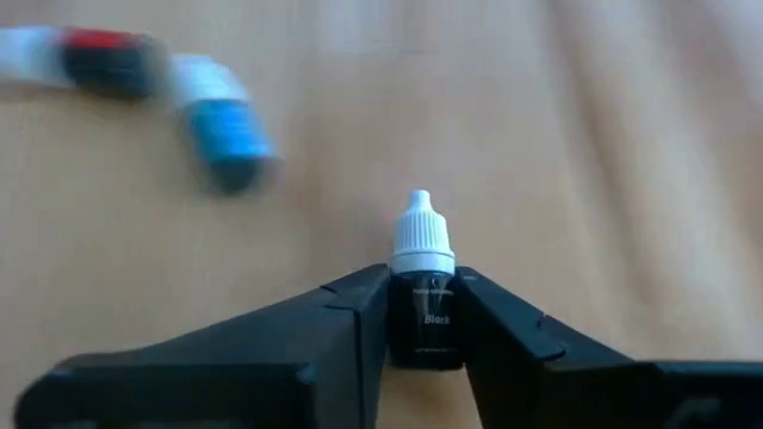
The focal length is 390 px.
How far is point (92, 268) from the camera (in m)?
0.108
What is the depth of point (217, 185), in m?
0.117
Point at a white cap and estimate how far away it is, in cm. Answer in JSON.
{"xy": [422, 254], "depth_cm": 9.6}
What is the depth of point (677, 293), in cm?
11.9
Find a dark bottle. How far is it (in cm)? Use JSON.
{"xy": [422, 317], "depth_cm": 9.1}
